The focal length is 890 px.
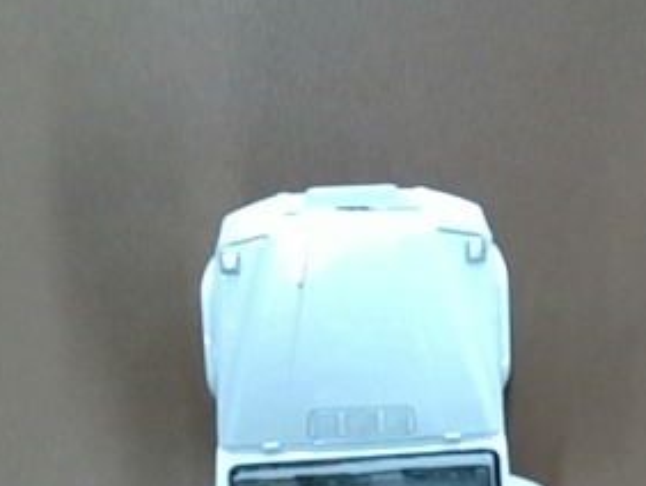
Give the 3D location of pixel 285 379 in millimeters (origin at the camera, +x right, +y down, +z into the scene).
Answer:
(-6, 21, 139)

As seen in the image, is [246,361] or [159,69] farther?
[159,69]

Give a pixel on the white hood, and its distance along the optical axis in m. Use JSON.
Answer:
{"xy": [358, 319], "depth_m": 0.140}

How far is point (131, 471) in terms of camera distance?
0.17 m

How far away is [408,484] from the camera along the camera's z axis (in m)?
0.13

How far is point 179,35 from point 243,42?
0.038ft

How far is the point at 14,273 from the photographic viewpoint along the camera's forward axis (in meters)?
0.17

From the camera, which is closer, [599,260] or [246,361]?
[246,361]

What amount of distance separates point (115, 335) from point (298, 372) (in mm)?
49

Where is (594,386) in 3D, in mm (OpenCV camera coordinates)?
(54, 28, 170)

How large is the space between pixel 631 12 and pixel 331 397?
9.3cm

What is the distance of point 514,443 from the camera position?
0.560 feet

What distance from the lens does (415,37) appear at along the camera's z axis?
168 millimetres

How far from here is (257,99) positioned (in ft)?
0.56

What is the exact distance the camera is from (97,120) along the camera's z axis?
17.1 centimetres

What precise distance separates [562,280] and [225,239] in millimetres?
66

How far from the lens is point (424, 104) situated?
169 mm
